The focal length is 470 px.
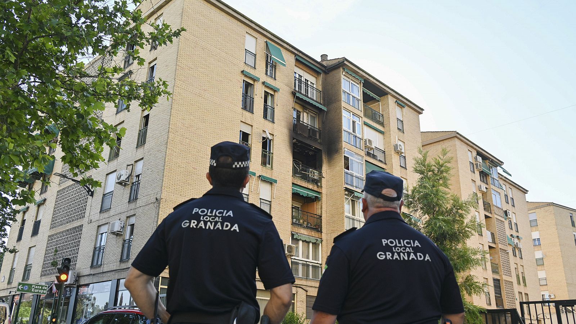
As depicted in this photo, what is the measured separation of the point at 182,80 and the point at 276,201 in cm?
792

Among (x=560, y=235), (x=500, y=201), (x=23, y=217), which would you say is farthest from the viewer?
(x=560, y=235)

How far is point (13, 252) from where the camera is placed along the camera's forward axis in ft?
98.8

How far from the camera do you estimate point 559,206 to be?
61.3m

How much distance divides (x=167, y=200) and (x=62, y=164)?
15948 mm

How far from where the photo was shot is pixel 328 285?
9.71 ft

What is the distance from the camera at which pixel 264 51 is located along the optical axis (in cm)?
2747

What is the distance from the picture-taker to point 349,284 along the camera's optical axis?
3.00 metres

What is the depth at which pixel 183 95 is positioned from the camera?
2261cm

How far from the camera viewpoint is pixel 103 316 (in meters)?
7.48

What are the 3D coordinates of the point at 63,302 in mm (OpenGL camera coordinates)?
(-12665, -7912, -26531)

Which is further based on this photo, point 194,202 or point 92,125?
point 92,125

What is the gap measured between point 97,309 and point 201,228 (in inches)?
899

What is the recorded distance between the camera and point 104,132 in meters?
11.1

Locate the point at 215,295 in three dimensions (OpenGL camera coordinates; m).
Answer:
(-0.40, -0.73, -2.56)

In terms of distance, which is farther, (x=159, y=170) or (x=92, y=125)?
(x=159, y=170)

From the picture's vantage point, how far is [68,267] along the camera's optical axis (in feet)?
45.8

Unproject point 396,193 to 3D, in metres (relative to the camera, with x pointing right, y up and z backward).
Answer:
(0.77, -0.23, -3.35)

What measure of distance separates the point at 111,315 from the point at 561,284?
6273 cm

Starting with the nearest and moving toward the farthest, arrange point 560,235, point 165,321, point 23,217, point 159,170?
1. point 165,321
2. point 159,170
3. point 23,217
4. point 560,235

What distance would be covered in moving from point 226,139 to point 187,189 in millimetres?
3177

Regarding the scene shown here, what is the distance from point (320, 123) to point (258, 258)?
2776 centimetres

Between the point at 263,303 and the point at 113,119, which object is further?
the point at 113,119
